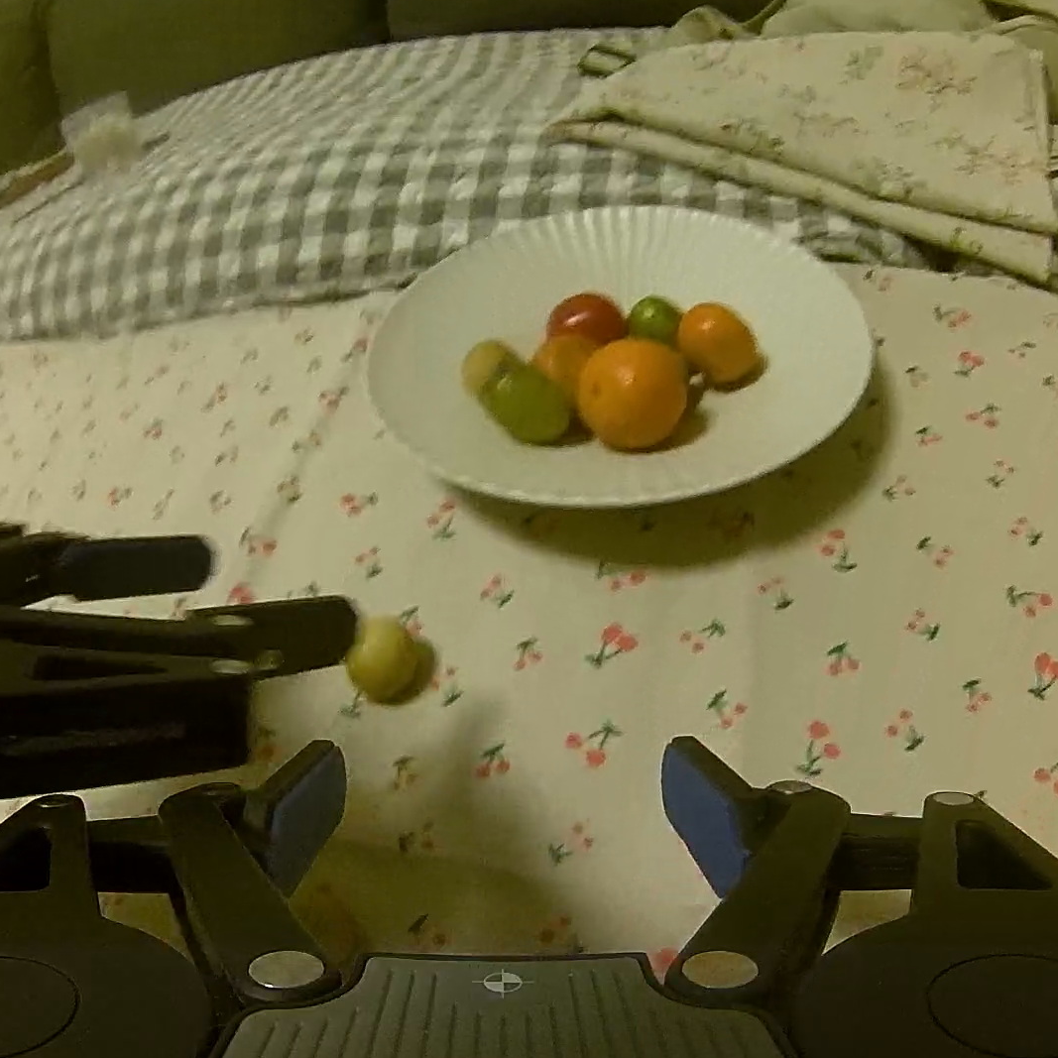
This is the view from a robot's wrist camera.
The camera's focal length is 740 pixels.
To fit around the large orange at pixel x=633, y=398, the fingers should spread 1.6 in.
